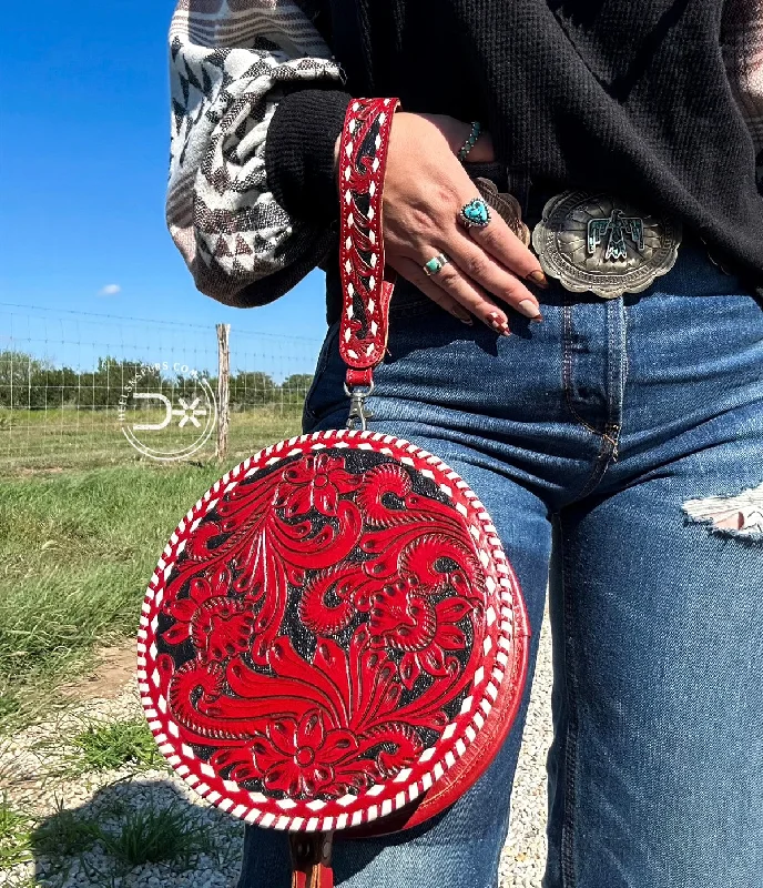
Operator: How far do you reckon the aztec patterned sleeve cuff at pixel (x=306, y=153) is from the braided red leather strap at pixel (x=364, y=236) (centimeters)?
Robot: Straight line: 6 cm.
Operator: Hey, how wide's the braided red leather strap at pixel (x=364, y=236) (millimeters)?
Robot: It measures about 26 mm.
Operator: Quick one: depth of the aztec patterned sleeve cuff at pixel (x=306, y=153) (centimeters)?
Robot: It's roughly 74 cm from the lens.
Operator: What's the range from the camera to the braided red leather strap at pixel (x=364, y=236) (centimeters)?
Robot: It's roughly 74 cm from the lens.
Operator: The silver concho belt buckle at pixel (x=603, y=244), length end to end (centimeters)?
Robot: Somewhere around 9 cm.
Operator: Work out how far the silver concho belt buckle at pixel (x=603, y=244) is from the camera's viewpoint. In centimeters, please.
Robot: 73 cm or so.
